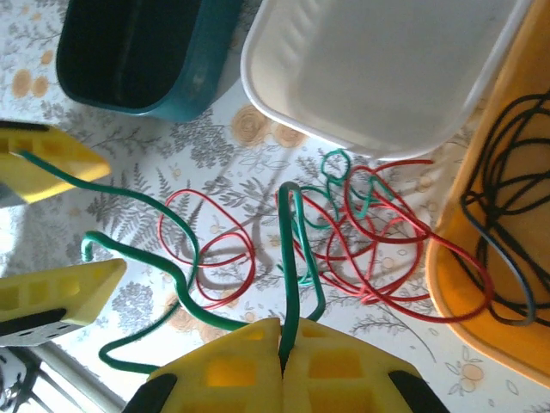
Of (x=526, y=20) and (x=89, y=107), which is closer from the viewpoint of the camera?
(x=526, y=20)

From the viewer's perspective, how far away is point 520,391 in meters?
0.226

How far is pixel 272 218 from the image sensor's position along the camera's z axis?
0.988 feet

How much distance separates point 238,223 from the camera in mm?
313

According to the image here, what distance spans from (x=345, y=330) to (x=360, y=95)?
194 millimetres

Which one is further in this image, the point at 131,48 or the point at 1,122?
the point at 131,48

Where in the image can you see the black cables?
[498, 233]

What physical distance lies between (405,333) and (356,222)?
93mm

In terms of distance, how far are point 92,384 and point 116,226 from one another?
0.580ft

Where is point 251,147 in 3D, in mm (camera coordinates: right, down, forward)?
(-24, -55, 315)

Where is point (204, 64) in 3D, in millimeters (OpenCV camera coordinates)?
(-63, -122, 290)

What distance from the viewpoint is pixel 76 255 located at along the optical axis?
0.386 meters

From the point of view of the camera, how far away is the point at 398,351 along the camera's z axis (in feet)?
0.838

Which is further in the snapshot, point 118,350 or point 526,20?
point 118,350

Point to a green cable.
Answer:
(288, 259)

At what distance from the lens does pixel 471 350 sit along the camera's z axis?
0.780 ft

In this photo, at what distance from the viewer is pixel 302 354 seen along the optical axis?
70 mm

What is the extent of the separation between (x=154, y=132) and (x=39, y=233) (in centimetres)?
20.7

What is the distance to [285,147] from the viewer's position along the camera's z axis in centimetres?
30.2
